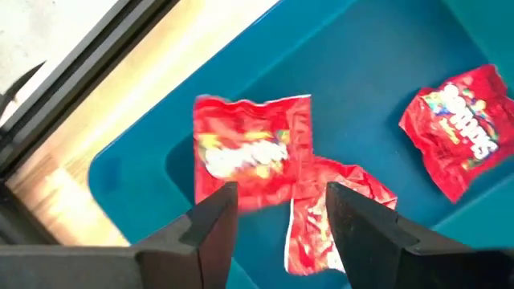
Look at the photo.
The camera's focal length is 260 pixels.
I need the approach-axis distance from the fingertips to the blue tray located at column 385, row 48.
Answer: 9.7 centimetres.
In end-effector terms, how much left/right and up/down until the tool tip points at the blue tray located at column 385, row 48?
Answer: Right 7.8 centimetres, then up 5.8 centimetres.
